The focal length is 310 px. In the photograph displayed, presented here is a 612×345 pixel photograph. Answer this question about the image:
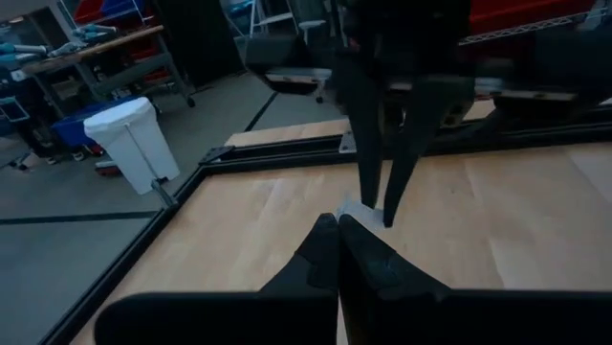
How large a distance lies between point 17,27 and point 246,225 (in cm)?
513.8

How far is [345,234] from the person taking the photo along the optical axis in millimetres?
86

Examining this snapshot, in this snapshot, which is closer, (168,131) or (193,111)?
(168,131)

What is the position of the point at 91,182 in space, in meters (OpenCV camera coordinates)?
(-1.937, 0.066, 2.740)

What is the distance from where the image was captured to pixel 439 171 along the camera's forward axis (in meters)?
0.460

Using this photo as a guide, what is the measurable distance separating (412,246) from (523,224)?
0.125 m

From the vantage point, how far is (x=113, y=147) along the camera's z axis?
211.2 centimetres

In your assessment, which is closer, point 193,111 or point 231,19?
point 193,111

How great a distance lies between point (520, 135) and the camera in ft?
1.483

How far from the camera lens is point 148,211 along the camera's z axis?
6.924 ft

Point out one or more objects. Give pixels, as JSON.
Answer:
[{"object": "clear bag", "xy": [353, 207]}]

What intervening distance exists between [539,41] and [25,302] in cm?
234.0

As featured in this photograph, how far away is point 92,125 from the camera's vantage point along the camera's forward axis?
2014 millimetres

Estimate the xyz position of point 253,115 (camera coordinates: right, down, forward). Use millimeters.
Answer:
(-541, -595, 3095)

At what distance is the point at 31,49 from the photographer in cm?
291.3

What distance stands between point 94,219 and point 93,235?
20.8 cm

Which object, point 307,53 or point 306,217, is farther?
point 306,217

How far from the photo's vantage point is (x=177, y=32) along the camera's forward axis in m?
3.896
